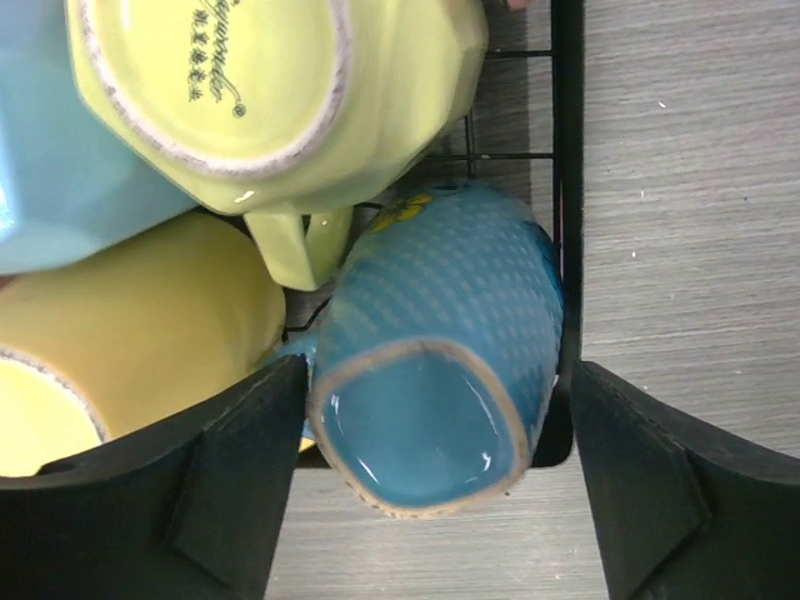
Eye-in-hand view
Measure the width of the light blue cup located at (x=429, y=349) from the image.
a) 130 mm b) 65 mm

b

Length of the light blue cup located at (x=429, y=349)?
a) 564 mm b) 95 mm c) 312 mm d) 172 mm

b

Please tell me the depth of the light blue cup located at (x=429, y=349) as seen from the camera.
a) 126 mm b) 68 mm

a

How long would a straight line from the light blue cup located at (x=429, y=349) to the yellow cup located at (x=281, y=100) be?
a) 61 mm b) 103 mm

a

